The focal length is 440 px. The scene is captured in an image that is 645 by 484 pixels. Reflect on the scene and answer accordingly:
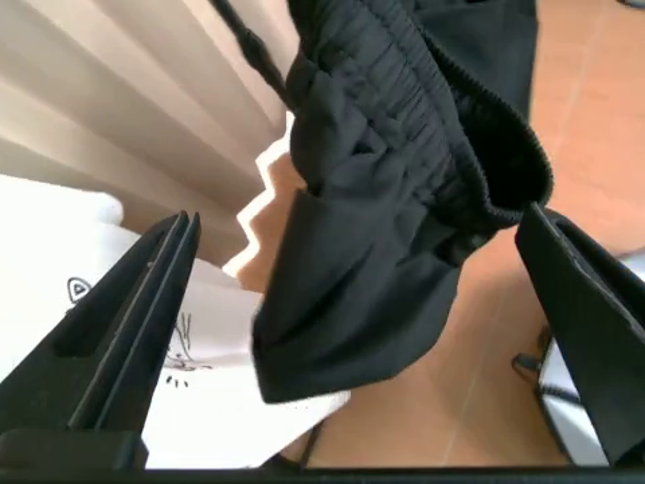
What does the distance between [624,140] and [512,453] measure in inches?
34.03

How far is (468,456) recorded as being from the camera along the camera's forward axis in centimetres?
106.2

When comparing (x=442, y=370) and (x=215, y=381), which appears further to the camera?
(x=442, y=370)

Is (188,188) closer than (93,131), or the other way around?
(93,131)

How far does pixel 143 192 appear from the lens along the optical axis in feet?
3.274

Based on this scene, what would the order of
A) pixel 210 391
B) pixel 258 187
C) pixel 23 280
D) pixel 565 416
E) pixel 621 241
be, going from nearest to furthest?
pixel 23 280, pixel 210 391, pixel 565 416, pixel 621 241, pixel 258 187

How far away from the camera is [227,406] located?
26.25 inches

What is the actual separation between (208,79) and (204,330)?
0.665 m

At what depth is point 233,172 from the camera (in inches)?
52.60

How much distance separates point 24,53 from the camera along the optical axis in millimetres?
708

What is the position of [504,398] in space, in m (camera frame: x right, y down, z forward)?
(0.454, 0.390, 1.070)

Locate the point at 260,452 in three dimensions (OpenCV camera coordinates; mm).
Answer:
(-97, 327, 672)

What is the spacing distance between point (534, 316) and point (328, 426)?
24.46 inches

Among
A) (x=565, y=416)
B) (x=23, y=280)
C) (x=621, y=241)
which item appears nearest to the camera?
(x=23, y=280)

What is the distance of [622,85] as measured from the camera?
3.886 ft

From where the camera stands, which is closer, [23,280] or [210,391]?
[23,280]

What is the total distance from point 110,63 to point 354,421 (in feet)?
3.388

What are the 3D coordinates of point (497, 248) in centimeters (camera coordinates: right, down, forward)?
(47.7, 1.7, 117.3)

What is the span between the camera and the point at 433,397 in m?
1.128

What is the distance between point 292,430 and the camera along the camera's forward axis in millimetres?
783

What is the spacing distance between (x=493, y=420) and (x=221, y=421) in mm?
740

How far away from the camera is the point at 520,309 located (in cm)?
111.1

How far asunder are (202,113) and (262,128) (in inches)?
11.33
